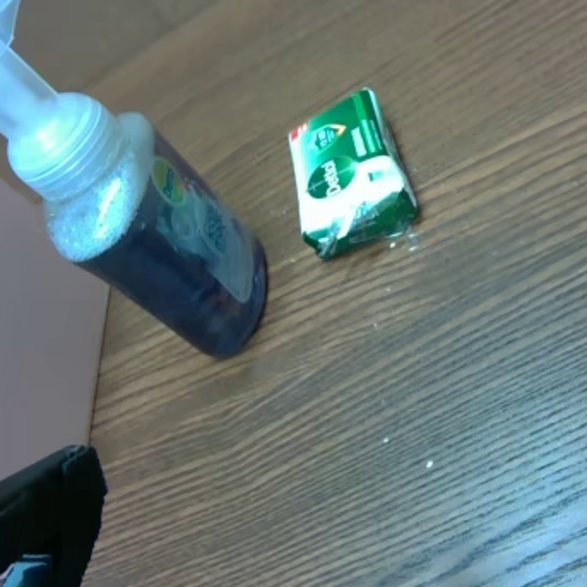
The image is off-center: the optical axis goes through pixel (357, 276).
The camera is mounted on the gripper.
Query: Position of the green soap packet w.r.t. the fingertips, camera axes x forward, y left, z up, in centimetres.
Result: (17.0, 0.0, 7.1)
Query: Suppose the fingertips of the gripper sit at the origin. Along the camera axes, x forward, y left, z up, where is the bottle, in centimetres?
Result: (12.6, 8.5, 5.4)
